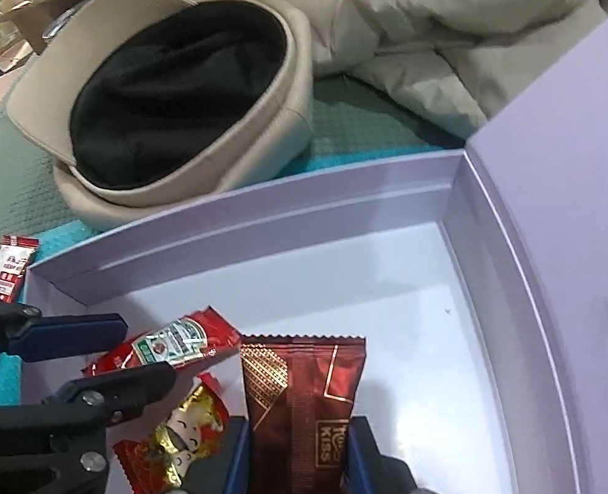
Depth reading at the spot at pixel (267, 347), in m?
0.115 meters
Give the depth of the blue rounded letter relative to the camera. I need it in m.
blue rounded letter not found
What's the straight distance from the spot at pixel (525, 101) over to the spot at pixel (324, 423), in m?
0.142 meters
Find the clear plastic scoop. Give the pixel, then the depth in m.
not in the image
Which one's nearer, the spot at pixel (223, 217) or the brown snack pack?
the brown snack pack
